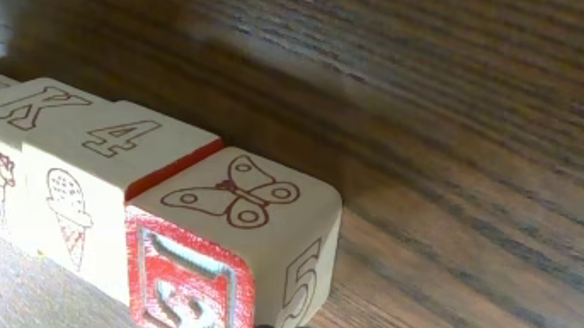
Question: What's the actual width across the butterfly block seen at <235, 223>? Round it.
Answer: around 5 centimeters

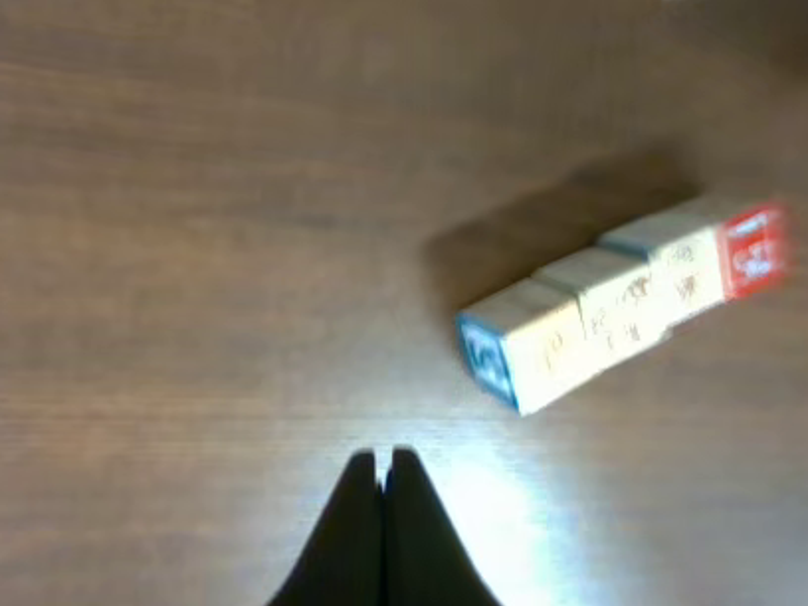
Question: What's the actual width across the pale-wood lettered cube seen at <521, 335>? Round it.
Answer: around 4 centimeters

